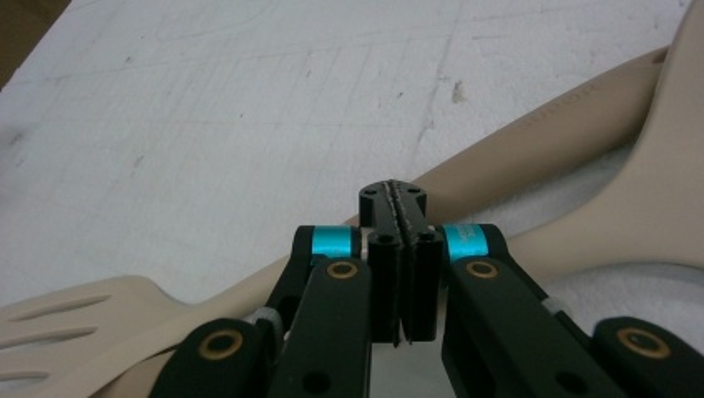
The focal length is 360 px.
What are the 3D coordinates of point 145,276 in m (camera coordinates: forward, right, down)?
(0.178, -0.102, 0.039)

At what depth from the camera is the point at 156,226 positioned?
0.627 ft

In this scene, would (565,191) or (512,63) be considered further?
(512,63)

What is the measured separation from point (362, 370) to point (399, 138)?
10.9 cm

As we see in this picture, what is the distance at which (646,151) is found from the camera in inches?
3.16

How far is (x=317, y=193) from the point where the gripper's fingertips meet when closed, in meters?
0.046

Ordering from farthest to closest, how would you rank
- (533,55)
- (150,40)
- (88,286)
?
(150,40) → (88,286) → (533,55)

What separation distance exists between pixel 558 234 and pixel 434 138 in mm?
64

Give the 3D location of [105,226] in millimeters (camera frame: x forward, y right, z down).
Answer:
(214, -147, 17)

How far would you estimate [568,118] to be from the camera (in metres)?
0.090

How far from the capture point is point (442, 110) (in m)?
0.141

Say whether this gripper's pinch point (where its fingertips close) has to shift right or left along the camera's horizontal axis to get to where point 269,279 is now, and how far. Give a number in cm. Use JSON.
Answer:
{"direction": "left", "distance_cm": 3.7}

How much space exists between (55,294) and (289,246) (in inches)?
5.81

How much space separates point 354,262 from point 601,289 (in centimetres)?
5.9

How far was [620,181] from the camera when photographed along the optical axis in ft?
0.270

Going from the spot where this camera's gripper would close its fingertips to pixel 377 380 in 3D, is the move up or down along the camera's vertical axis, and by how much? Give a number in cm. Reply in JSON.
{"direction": "down", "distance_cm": 4.9}

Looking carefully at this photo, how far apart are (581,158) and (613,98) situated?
23mm

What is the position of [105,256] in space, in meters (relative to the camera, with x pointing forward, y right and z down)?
(0.200, -0.138, 0.033)

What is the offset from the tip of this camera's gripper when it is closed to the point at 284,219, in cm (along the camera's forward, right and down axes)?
(4.1, -3.7, 0.3)

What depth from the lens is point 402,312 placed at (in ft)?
0.268

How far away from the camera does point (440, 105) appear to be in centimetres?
14.2

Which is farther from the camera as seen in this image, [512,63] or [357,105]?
[357,105]

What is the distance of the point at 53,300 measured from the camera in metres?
0.190

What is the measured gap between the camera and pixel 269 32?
226 mm

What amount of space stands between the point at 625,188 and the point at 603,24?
0.259 ft

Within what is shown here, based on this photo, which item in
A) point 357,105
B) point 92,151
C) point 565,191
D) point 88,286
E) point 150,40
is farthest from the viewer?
point 150,40

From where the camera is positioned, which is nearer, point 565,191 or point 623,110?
point 623,110
